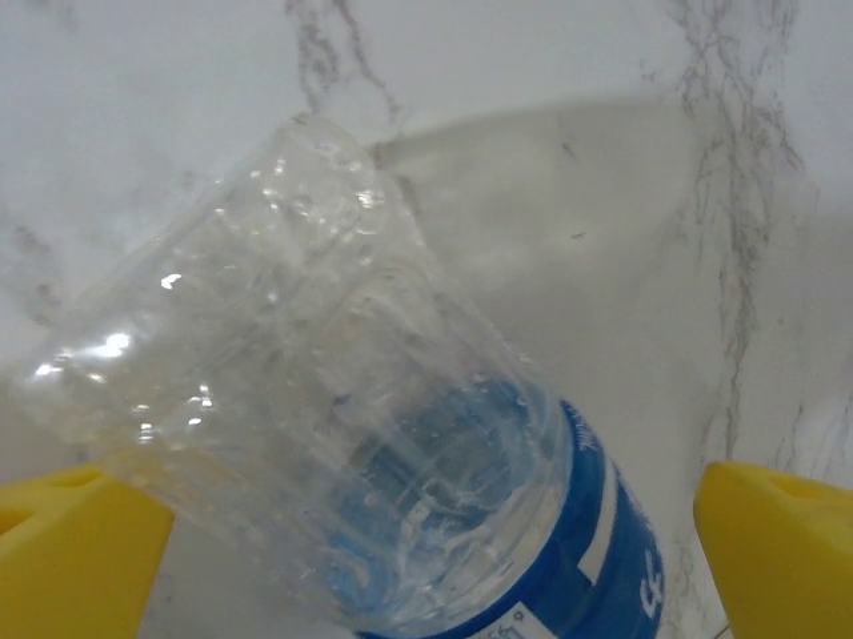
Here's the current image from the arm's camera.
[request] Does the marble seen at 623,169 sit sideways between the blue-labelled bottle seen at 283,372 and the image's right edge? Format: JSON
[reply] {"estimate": "yes"}
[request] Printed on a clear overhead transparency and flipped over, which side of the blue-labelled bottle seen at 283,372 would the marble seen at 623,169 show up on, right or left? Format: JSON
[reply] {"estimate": "left"}
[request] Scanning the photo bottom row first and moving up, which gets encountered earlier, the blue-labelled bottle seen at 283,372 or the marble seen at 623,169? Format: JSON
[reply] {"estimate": "the blue-labelled bottle"}
